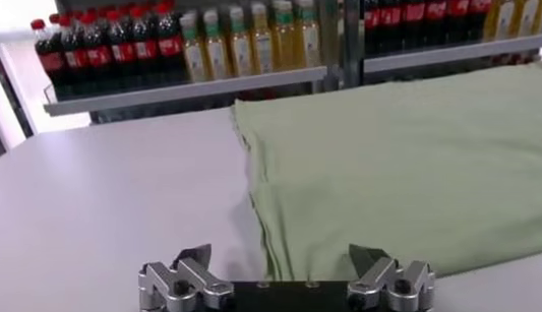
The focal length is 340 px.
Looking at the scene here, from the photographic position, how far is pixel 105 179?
0.384 metres

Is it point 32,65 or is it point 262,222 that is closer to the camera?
point 262,222

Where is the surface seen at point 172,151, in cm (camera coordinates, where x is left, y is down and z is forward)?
(12.9, -0.5, 43.4)

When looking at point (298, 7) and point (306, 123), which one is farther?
point (298, 7)

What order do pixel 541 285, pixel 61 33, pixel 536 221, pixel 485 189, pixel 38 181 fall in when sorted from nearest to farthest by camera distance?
1. pixel 541 285
2. pixel 536 221
3. pixel 485 189
4. pixel 38 181
5. pixel 61 33

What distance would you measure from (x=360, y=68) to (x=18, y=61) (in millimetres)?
1562

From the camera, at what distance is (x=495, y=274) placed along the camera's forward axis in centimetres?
23.1

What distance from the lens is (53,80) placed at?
1021 millimetres

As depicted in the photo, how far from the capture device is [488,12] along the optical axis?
1093mm

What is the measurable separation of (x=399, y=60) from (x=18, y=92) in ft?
5.670

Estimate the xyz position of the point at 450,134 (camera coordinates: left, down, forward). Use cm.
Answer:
(-21.3, -2.5, 40.0)

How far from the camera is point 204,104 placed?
1322 mm

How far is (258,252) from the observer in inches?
10.15

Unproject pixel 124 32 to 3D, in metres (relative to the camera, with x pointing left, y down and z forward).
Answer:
(0.434, -0.367, 0.986)

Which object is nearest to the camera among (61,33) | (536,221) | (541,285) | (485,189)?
(541,285)

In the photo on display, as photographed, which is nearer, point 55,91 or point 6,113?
point 55,91

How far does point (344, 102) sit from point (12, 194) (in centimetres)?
45.5

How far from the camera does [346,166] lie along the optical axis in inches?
14.20

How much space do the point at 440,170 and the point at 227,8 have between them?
911 mm

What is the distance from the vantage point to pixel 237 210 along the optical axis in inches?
12.13

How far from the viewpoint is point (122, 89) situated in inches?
41.52

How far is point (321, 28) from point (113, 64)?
65.3 centimetres

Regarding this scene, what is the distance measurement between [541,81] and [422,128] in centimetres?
25.6
